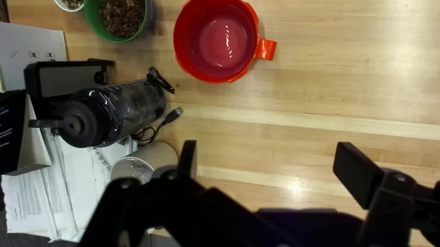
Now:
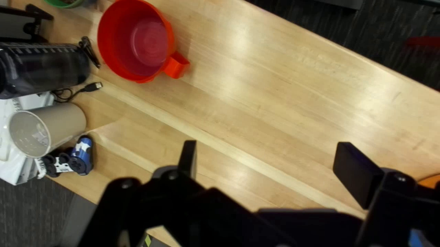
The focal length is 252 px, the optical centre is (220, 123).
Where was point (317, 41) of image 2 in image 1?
out of view
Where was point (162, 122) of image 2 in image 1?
[258, 124]
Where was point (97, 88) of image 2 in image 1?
[178, 115]
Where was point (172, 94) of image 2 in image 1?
[261, 88]
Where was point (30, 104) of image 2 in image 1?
[115, 157]
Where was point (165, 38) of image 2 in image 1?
[237, 31]
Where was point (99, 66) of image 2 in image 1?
[173, 91]
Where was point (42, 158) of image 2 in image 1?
hidden
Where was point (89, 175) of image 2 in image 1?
hidden
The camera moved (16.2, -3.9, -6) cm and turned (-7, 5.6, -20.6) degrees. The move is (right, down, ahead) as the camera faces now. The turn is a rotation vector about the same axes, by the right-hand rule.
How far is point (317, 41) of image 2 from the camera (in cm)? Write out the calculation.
Same point in image 1: out of view, so can't triangulate
Depth ≈ 44.2 cm
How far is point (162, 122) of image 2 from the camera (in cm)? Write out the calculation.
Same point in image 1: (258, 124)
Lens distortion: small
With the camera's turn undone = (258, 124) rotated by (7, -5.6, 20.6) degrees = (236, 103)
Parallax in x = 236 − 162 = 74 px
Pixels from centre = 236 − 220 = 16 px
Depth = (focal length × move right − pixels from centre × move ahead) / parallax = (252 × 16.2 − 16 × (-6)) / 74 = (4082.4 − (-96)) / 74 = 4178.4 / 74 = 56.5 cm
